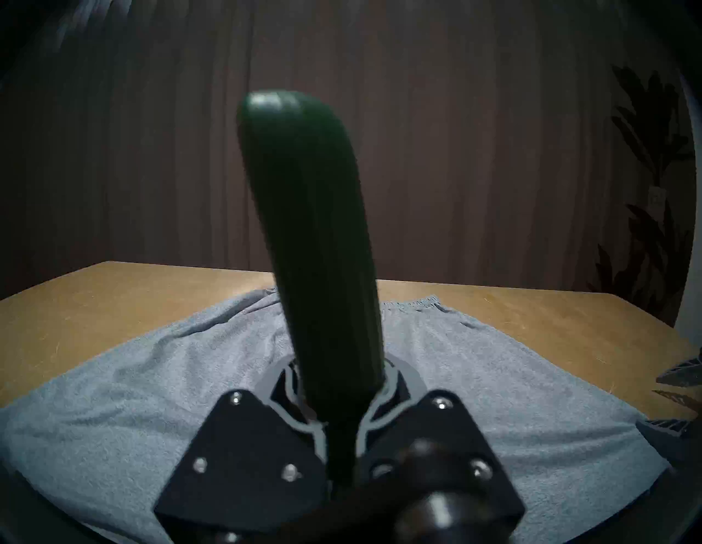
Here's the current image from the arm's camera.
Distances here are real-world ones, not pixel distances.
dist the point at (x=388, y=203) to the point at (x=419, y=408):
1.087m
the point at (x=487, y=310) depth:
0.401m
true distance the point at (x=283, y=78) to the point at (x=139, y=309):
1.076m
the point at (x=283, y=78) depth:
1.010m
